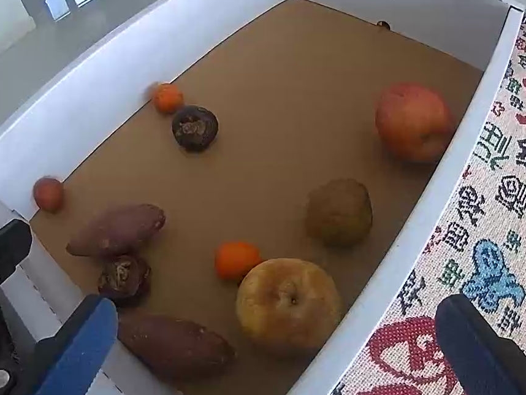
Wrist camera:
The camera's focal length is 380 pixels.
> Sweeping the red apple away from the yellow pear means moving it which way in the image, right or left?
right
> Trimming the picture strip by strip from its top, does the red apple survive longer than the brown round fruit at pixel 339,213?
no
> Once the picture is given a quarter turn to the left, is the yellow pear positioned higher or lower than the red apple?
lower
